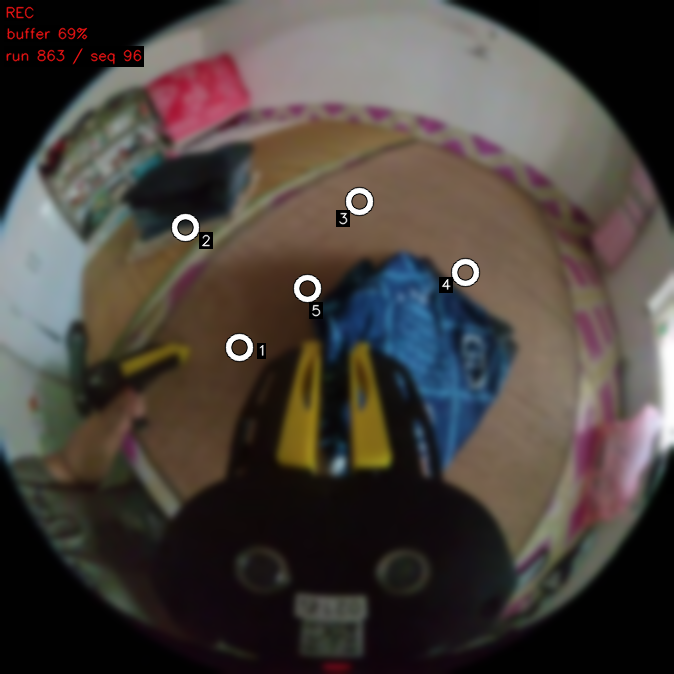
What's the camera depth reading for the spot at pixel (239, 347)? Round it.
29cm

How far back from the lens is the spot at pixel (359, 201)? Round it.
45cm

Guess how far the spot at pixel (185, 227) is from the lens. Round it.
38cm

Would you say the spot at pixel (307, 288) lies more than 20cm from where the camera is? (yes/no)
Yes

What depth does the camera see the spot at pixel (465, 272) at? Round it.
36cm

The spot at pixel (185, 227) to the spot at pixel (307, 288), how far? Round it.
42cm

